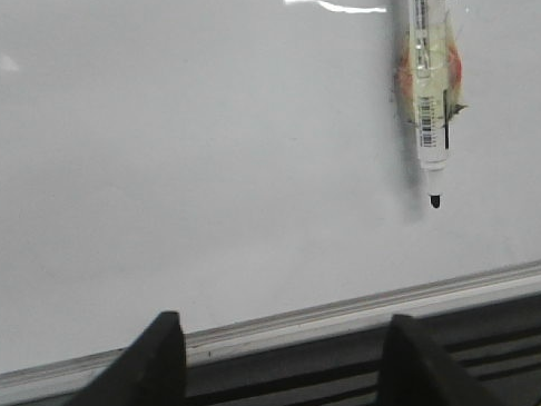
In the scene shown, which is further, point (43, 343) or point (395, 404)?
point (43, 343)

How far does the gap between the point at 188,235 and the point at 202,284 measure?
2.9 cm

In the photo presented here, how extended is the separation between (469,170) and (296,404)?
26.6 cm

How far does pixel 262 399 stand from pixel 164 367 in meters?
0.377

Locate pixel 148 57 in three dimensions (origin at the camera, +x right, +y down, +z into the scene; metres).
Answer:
(-0.057, -0.069, 0.260)

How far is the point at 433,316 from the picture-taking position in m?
0.305

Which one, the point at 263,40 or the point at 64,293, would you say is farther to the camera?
the point at 64,293

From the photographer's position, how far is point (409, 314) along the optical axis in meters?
0.304

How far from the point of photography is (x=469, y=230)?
293 millimetres

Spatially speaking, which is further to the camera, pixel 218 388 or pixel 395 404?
pixel 218 388

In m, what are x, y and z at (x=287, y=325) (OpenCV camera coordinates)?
(0.010, 0.068, 0.306)

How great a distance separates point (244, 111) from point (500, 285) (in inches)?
6.71

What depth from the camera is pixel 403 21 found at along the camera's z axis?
10.16 inches

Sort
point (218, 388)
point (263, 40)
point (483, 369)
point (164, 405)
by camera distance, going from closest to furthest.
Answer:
1. point (164, 405)
2. point (263, 40)
3. point (218, 388)
4. point (483, 369)

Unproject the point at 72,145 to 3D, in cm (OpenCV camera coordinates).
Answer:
(-9.6, -2.8, 27.2)

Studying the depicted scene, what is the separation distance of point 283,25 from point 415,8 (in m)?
0.061

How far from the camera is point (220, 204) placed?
28.4 centimetres

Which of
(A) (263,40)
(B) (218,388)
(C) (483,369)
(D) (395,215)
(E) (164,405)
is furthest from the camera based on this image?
(C) (483,369)

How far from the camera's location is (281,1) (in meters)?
0.254

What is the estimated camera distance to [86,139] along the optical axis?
27.2 cm

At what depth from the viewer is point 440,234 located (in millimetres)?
293

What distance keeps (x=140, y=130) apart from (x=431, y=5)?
14.8 centimetres

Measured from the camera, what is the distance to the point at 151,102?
267 millimetres
